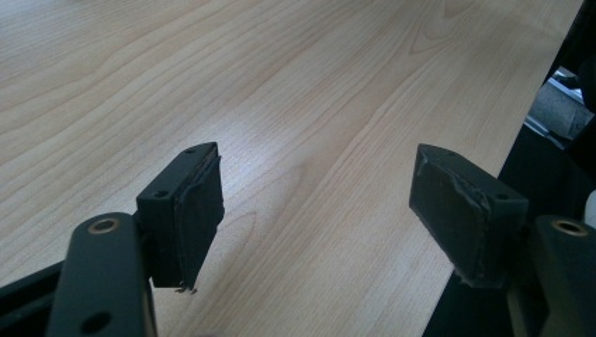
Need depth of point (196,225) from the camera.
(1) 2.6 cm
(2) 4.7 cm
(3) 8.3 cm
3
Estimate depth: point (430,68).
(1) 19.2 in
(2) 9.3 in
2
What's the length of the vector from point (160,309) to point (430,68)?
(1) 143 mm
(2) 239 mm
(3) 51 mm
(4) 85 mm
2
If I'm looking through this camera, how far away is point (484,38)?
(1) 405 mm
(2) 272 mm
2
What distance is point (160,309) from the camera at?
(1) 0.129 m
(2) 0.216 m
1
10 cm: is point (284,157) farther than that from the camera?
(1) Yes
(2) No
1
